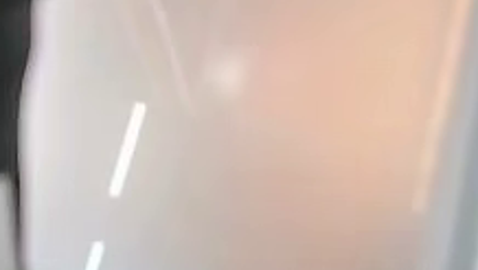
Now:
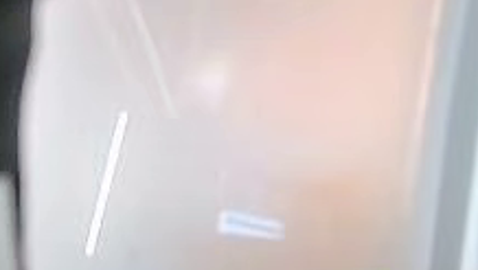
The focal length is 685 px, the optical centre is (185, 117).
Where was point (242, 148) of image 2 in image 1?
[265, 138]
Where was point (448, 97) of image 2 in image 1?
[473, 97]
